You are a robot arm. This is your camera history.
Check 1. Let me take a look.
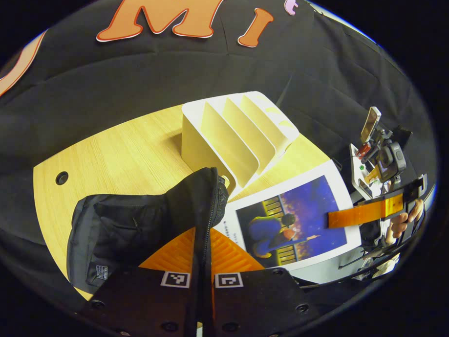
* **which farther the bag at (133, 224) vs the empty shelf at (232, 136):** empty shelf
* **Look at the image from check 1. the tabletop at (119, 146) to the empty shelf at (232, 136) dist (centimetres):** 35
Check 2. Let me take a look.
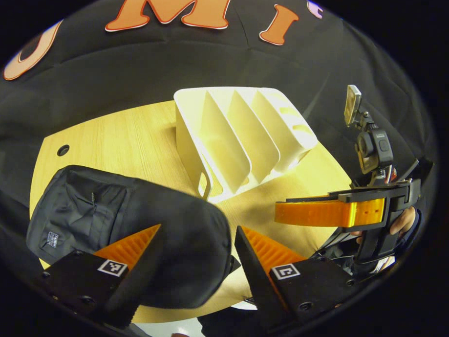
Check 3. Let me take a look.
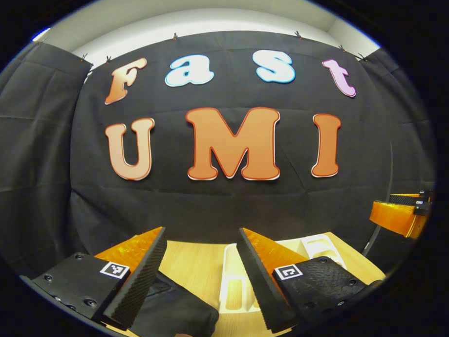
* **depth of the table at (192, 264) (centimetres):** 51
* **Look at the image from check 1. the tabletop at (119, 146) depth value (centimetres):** 41
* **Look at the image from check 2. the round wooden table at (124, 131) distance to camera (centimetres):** 41
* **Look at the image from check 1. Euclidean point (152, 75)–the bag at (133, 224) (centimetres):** 48
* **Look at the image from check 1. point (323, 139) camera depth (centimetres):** 101
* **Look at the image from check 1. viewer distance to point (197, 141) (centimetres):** 35
